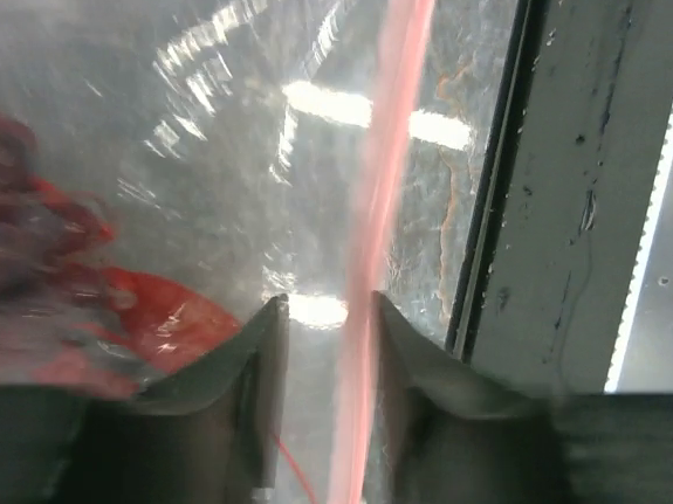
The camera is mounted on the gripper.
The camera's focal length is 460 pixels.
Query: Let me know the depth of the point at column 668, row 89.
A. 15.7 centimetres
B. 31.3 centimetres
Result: B
